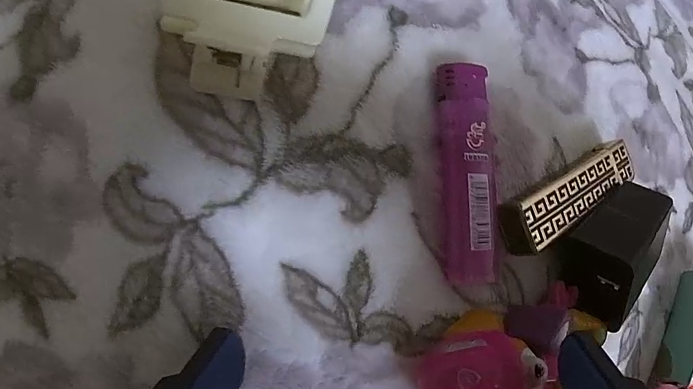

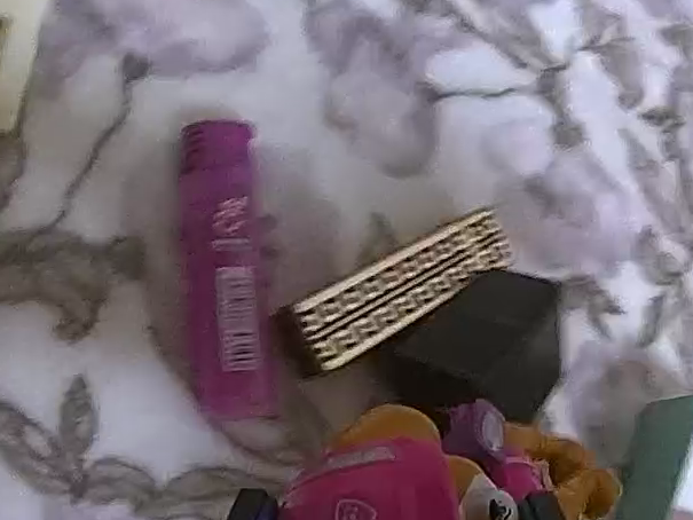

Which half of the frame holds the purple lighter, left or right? left
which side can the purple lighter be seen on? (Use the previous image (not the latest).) right
